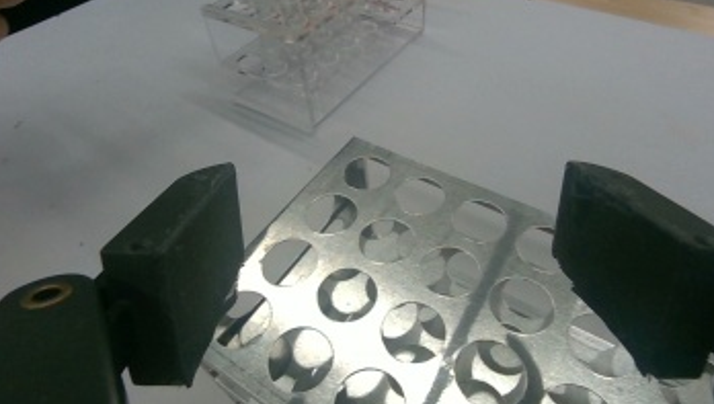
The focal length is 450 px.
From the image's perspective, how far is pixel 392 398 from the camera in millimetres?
121

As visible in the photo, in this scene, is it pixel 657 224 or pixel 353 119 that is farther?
pixel 353 119

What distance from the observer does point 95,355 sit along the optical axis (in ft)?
0.181

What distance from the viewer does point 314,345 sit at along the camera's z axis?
0.131m

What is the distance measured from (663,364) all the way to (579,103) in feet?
0.876

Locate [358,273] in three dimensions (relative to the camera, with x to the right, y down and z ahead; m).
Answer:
(0.000, 0.023, 0.145)

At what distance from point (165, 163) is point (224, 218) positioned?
0.748 ft

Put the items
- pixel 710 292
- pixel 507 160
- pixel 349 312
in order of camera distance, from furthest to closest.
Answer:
1. pixel 507 160
2. pixel 349 312
3. pixel 710 292

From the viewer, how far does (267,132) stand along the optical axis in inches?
12.13

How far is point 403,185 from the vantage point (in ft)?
0.590

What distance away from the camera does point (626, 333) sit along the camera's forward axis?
82 mm

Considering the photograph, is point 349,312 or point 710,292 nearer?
point 710,292

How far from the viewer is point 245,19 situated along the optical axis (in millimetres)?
272

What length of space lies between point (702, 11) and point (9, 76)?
62.9 centimetres

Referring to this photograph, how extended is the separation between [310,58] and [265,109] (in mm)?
53

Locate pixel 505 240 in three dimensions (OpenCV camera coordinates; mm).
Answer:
(49, 13, 146)

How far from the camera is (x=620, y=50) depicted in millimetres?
342
